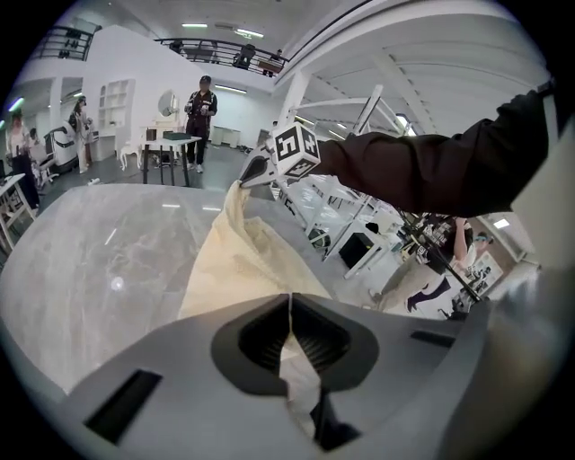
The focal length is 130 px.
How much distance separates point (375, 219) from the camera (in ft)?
5.184

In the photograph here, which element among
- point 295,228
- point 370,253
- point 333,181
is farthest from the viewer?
point 370,253

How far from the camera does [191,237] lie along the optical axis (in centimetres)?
31.8

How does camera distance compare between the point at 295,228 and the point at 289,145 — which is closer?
the point at 289,145

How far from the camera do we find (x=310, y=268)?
0.386 metres

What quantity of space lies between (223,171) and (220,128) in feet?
10.255

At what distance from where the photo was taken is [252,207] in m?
0.524

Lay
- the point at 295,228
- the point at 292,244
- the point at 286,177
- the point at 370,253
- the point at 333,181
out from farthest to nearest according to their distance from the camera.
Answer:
the point at 370,253 → the point at 333,181 → the point at 295,228 → the point at 292,244 → the point at 286,177

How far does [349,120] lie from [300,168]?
6.458 feet

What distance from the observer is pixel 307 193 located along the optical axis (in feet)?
7.113

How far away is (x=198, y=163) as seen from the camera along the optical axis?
235.0cm

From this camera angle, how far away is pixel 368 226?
1.586 meters

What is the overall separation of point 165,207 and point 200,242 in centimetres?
20.4

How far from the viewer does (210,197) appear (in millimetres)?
482

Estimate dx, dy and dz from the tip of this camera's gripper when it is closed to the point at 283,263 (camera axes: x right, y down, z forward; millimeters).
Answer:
(-20, 43, 249)

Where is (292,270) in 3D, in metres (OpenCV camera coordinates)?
(0.012, 0.113, 0.348)

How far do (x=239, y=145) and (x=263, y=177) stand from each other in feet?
19.339

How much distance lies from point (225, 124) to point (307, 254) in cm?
598.5

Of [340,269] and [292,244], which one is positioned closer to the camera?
[292,244]

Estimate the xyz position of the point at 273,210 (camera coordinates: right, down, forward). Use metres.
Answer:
(-0.060, -0.074, 0.561)

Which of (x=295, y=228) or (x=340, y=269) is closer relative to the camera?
(x=295, y=228)

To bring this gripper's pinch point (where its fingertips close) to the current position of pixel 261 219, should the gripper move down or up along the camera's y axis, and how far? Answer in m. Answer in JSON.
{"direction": "up", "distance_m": 0.085}

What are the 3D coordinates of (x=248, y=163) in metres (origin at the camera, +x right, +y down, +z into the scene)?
(-0.095, -0.154, 0.299)

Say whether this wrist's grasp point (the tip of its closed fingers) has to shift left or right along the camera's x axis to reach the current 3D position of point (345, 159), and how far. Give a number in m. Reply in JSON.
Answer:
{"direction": "right", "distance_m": 0.118}

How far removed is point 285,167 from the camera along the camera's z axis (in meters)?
0.242

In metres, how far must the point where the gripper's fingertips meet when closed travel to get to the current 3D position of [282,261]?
0.257
